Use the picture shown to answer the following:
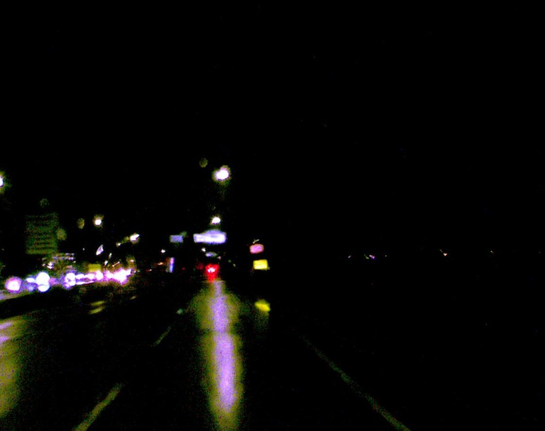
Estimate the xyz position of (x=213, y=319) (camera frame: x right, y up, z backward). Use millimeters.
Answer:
(-9410, -16081, -71982)

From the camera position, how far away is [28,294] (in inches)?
815

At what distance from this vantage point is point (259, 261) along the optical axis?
111 ft

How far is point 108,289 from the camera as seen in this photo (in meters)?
32.0

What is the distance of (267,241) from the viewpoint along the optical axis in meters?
34.6

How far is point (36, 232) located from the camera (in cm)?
2113

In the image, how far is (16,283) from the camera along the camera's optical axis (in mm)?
20510

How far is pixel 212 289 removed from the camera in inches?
2865

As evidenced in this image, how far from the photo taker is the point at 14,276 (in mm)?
20549

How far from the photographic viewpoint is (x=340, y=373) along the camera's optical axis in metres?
6.51
